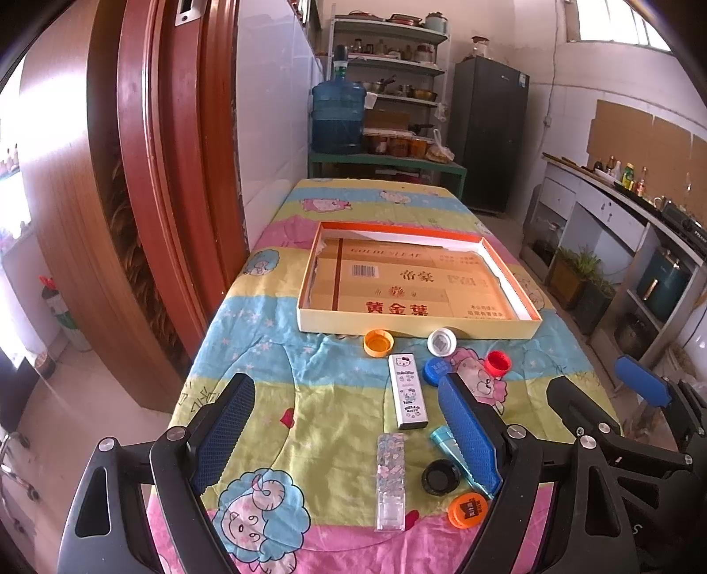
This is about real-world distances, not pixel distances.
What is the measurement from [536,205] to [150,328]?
1.998m

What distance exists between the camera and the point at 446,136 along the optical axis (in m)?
2.072

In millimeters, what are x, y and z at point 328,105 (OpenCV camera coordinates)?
(-98, -947, 1056)

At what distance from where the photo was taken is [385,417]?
8.86 inches

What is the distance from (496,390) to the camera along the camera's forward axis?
9.58 inches

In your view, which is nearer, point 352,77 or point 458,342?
point 458,342

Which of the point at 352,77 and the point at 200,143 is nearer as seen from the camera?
the point at 200,143

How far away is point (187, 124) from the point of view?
0.223 m

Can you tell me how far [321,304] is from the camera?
330 mm

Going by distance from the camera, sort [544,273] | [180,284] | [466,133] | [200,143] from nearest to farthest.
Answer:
[200,143]
[180,284]
[544,273]
[466,133]

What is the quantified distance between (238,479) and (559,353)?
15.47 inches

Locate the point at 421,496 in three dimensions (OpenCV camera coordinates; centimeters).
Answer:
(5.7, 15.0, 16.6)

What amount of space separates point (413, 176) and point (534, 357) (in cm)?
196.5

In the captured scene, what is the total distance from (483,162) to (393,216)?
204.3 cm

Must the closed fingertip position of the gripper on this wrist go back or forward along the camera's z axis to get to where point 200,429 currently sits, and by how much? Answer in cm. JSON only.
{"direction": "back", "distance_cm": 6.0}

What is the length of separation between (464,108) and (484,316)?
2312 millimetres

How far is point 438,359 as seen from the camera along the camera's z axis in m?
0.262

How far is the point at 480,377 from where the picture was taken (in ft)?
0.845

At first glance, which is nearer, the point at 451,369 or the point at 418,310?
the point at 451,369

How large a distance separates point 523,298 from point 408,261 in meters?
0.188

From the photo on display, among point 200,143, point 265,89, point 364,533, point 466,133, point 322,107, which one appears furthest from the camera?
point 466,133

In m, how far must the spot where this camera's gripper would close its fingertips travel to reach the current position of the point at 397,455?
0.101

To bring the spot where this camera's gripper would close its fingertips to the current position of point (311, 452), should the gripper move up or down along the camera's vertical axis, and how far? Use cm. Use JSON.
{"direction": "down", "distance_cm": 8.5}

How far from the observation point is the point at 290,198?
655 mm

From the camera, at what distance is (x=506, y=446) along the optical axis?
0.217 ft

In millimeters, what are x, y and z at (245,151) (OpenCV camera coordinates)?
(-163, -238, 359)

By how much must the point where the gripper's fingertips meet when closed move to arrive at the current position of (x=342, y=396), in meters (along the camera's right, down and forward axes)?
(-0.005, 0.050, 0.107)
